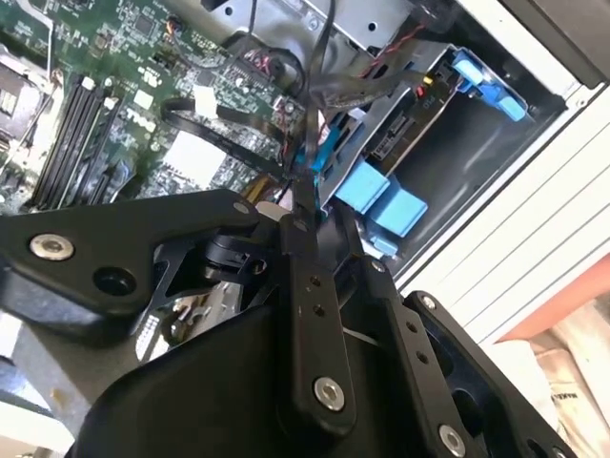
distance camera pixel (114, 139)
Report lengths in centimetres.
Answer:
Looks like 33.8 cm.
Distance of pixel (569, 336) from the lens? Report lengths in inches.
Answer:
I'd say 25.0 in.
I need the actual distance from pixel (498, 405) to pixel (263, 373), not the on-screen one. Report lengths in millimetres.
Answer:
About 56 mm apart.
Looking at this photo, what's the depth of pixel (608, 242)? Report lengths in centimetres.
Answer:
Approximately 43.4 cm.
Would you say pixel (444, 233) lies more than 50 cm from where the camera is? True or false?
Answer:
false
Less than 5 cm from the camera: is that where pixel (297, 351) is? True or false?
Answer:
false
